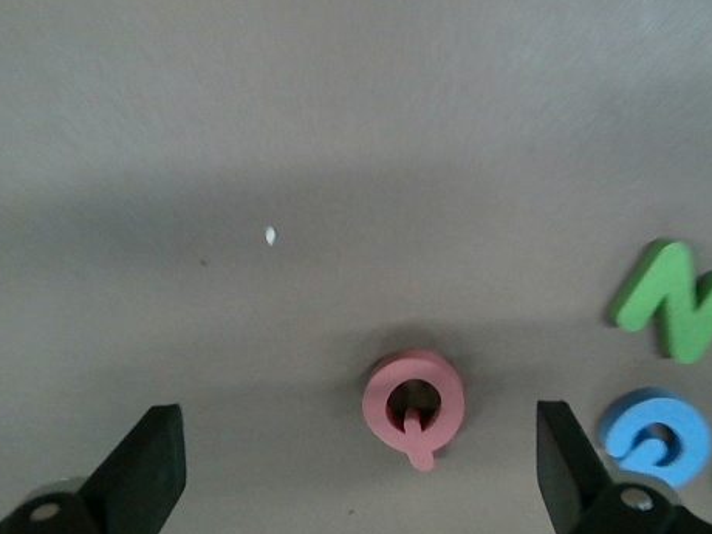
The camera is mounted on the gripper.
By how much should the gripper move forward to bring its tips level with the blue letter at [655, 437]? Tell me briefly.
The blue letter at [655, 437]: 26 millimeters.

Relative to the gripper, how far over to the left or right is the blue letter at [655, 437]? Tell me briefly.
94 millimeters to the right or so.

